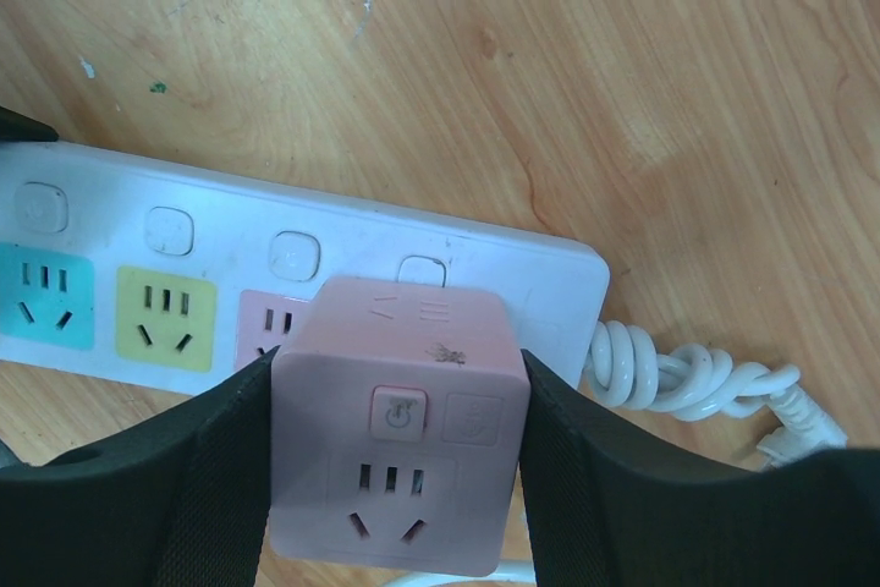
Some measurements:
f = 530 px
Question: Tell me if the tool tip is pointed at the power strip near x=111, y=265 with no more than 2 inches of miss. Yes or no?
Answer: No

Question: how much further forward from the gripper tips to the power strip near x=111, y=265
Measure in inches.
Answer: Approximately 1.4 inches

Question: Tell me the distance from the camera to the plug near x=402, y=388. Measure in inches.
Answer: Approximately 4.6 inches

